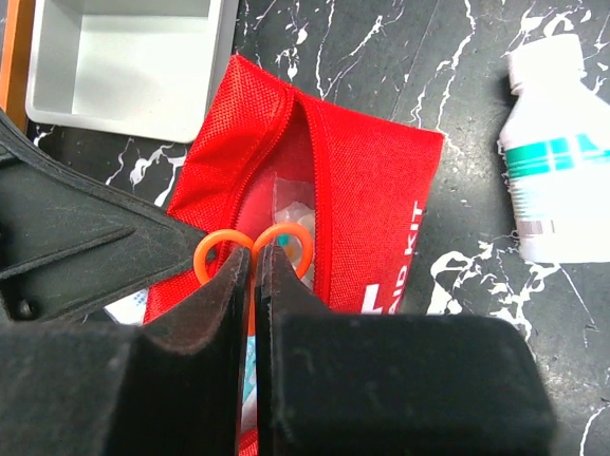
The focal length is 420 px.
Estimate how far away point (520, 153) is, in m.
0.190
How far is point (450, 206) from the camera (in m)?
0.230
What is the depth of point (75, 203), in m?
0.156
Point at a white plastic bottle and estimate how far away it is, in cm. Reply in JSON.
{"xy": [556, 136], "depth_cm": 17.6}
